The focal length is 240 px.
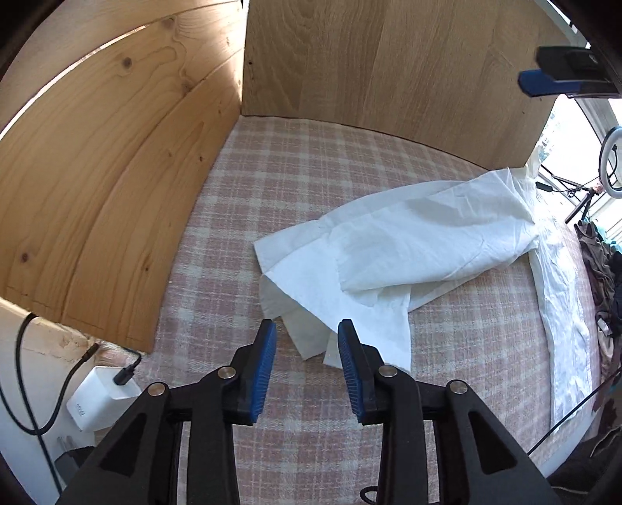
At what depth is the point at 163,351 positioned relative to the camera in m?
0.154

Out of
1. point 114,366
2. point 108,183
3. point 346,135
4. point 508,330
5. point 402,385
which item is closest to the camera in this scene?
point 402,385

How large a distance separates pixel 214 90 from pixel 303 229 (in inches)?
7.64

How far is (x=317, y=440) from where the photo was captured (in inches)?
5.56

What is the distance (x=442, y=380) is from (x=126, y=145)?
0.306 metres

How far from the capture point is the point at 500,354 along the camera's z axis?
179 mm

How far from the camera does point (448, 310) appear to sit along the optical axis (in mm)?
196

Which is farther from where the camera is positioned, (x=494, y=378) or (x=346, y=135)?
(x=346, y=135)

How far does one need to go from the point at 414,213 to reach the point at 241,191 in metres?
0.176

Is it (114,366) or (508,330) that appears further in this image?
(508,330)

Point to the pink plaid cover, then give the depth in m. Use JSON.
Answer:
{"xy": [311, 166], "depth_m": 0.254}

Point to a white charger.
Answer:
[101,400]

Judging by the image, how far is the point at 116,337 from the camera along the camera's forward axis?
0.379ft

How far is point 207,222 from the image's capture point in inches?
8.20

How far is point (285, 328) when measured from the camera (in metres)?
0.177

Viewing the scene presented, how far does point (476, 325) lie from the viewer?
0.191 metres

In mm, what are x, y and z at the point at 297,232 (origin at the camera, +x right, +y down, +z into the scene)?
(-9, -25, 207)

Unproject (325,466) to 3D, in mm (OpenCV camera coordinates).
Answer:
(13, 155, 131)

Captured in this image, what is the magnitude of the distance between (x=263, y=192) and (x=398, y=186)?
0.508 feet

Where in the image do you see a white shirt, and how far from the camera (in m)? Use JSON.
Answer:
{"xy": [427, 233], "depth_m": 0.213}
